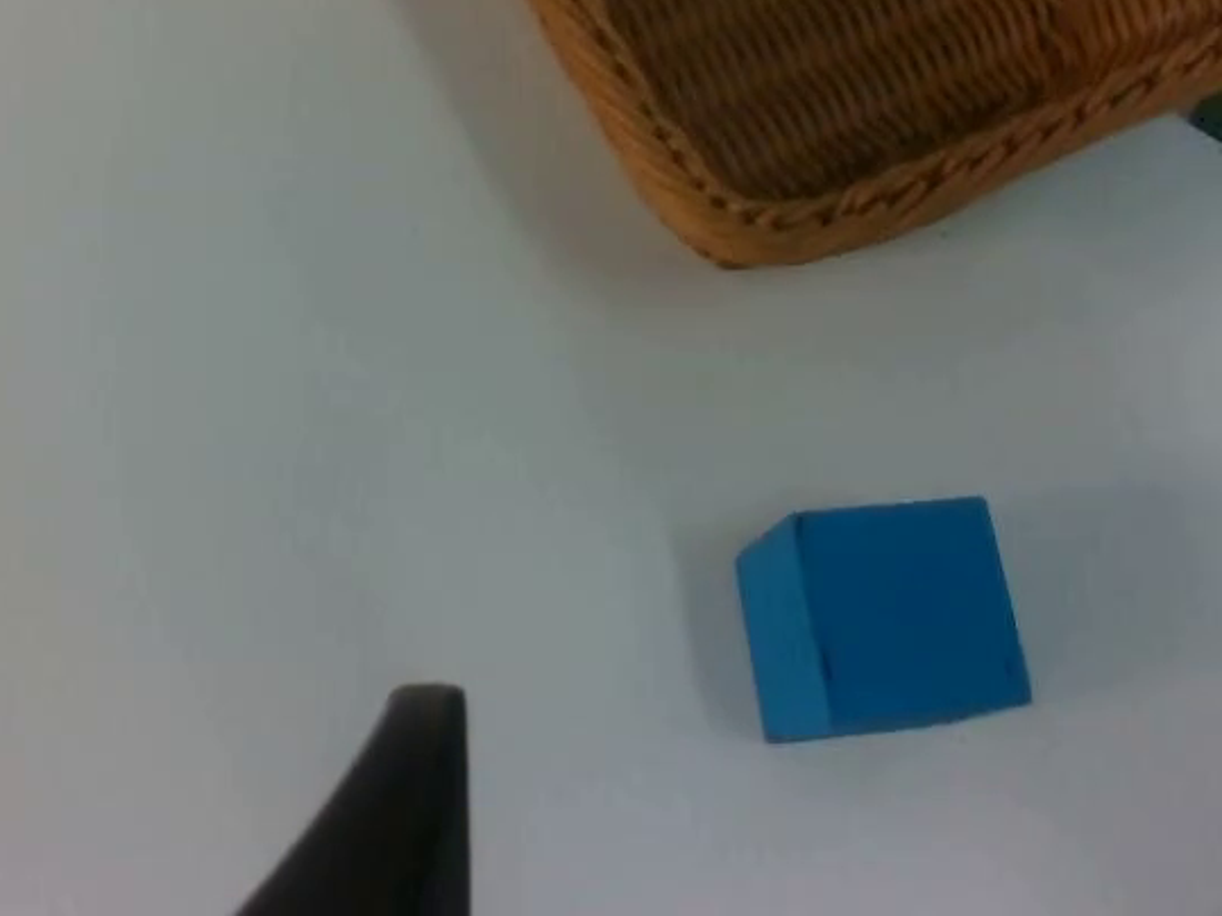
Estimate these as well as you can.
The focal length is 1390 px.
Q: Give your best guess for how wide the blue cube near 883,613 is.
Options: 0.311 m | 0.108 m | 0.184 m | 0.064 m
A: 0.064 m
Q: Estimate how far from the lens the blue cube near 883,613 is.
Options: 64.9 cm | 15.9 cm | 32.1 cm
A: 32.1 cm
